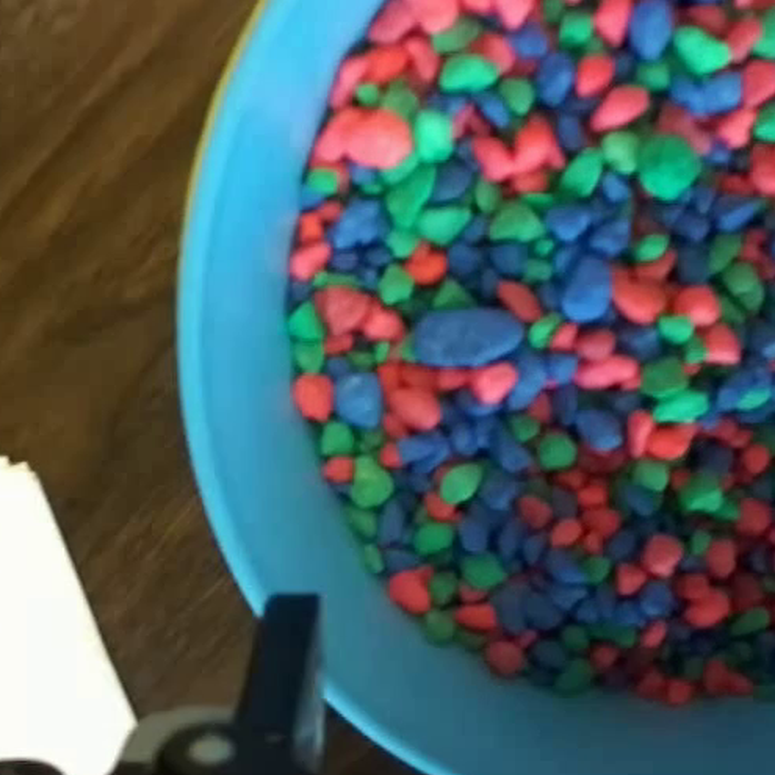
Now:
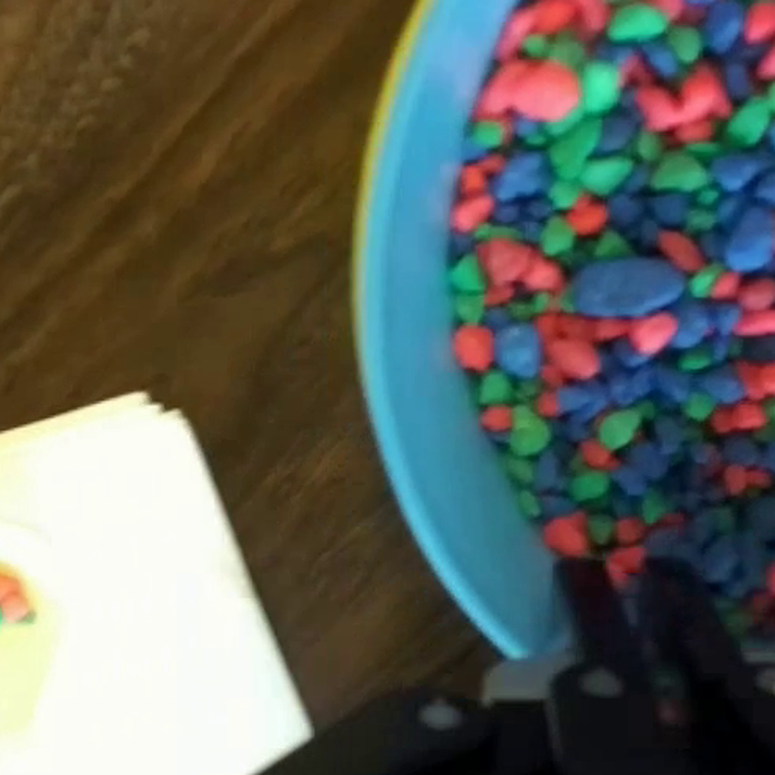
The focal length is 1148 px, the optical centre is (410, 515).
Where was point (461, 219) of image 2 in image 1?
[298, 267]
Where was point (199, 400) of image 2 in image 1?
[48, 452]
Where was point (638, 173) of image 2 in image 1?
[475, 223]
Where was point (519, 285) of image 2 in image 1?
[358, 334]
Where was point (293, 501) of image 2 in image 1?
[148, 558]
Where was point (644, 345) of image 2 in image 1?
[486, 395]
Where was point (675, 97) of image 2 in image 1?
[509, 148]
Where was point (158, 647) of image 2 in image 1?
[9, 712]
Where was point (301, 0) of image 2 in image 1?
[149, 53]
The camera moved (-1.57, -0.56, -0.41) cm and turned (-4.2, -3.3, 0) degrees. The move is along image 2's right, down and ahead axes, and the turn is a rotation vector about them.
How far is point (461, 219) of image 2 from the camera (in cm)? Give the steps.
Same point in image 1: (298, 267)
Lens distortion: small
Without the rotation = (298, 267) rotated by (4.2, 3.3, 0) degrees = (363, 179)
Parallax in x = 363 - 461 = -98 px
Pixels from centre = 363 - 410 = -47 px
Depth = (focal length · move right - pixels from centre · move ahead) / parallax = (1148 · (-1.57) - (-47) · (-0.41)) / (-98) = (-1802.36 - 19.27) / (-98) = -1821.63 / (-98) = 18.6 cm
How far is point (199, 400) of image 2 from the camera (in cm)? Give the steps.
Same point in image 1: (48, 452)
Lens distortion: small
Without the rotation = (48, 452) rotated by (4.2, 3.3, 0) degrees = (117, 369)
Parallax in x = 117 - 199 = -82 px
Pixels from centre = 117 - 410 = -293 px
Depth = (focal length · move right - pixels from centre · move ahead) / parallax = (1148 · (-1.57) - (-293) · (-0.41)) / (-82) = (-1802.36 - 120.13) / (-82) = -1922.49 / (-82) = 23.4 cm
